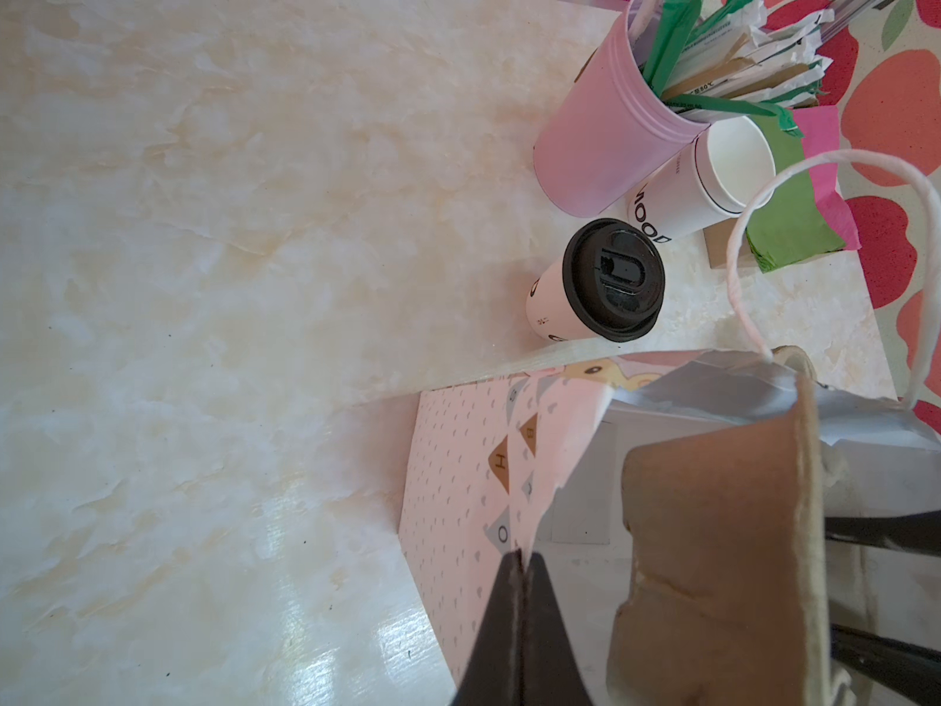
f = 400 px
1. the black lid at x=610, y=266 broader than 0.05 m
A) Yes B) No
A
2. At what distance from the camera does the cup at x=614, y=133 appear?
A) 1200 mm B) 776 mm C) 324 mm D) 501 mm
C
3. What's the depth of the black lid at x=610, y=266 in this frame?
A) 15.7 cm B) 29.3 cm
B
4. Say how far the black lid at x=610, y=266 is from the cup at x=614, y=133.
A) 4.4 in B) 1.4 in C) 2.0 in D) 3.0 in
A
